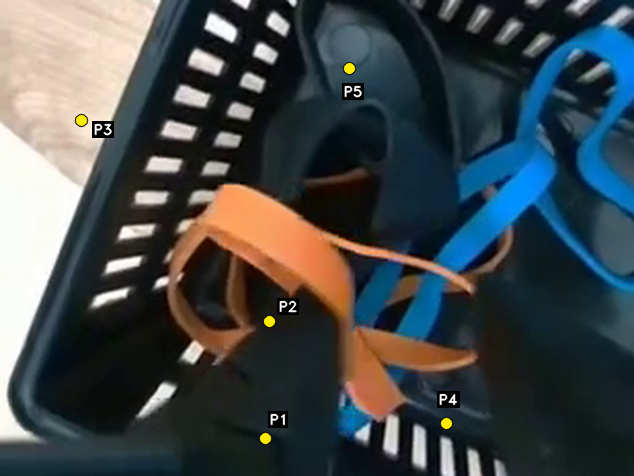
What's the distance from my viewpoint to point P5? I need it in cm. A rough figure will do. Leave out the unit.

15

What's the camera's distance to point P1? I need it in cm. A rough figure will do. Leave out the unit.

6

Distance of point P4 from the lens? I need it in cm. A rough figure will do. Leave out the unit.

16

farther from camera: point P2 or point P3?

point P3

